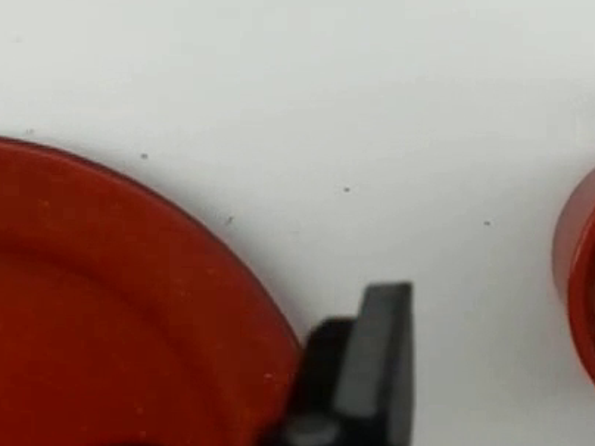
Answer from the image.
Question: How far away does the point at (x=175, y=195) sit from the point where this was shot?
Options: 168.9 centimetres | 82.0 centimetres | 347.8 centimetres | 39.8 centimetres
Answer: 39.8 centimetres

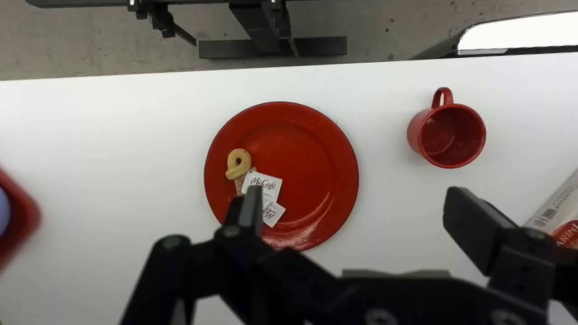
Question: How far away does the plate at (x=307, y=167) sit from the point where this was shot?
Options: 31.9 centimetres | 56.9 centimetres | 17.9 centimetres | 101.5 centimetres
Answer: 56.9 centimetres

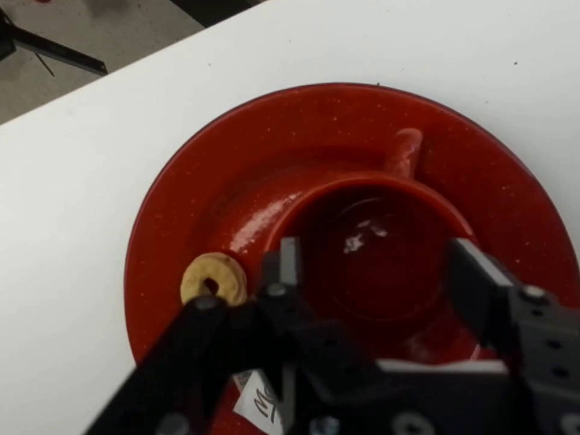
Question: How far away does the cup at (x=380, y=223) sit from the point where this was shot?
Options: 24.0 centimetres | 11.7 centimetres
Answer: 24.0 centimetres

